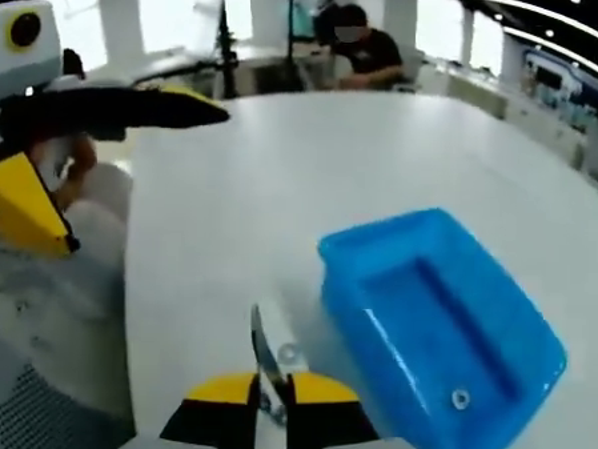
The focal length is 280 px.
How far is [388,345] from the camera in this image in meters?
0.132

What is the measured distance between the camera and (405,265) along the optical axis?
23.6cm

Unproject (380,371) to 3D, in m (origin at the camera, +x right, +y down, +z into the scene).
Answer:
(0.049, 0.084, 0.144)

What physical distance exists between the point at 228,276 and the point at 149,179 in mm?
220

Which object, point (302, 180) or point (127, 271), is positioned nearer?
point (127, 271)

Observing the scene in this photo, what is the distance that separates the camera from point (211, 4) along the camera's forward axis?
23.11 inches

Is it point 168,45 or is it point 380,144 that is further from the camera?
point 168,45

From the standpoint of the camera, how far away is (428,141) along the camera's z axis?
501 mm

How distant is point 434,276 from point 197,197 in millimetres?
265

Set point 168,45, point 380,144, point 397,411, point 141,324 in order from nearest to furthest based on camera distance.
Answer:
point 397,411 → point 141,324 → point 380,144 → point 168,45

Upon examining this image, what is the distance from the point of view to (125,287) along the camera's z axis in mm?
205

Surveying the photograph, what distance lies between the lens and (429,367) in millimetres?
164

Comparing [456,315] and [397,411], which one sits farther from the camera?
[456,315]

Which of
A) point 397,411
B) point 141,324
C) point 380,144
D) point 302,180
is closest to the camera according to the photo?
point 397,411

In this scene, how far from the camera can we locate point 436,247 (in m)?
0.228

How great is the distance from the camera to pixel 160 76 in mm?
578

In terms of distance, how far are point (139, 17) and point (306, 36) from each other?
269.1 cm

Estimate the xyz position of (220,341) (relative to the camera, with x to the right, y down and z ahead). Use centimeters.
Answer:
(-5.3, 8.1, 17.7)

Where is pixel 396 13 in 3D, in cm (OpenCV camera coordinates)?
(127.9, -259.3, 261.9)

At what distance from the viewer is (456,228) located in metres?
0.205

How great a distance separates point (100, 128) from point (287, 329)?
7.49 inches

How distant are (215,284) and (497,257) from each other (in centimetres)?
29.2

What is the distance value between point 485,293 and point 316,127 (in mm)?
420
